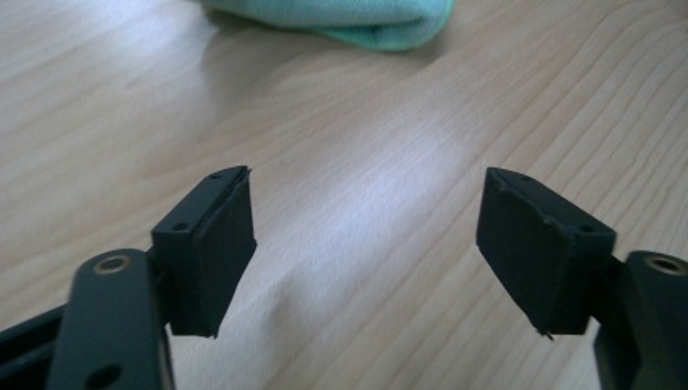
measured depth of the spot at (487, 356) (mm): 131
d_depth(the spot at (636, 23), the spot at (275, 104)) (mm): 42
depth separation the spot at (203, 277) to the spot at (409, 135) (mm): 104
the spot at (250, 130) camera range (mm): 175
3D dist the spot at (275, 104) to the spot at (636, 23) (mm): 237
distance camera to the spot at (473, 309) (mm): 139
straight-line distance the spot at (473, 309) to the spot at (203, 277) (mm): 108
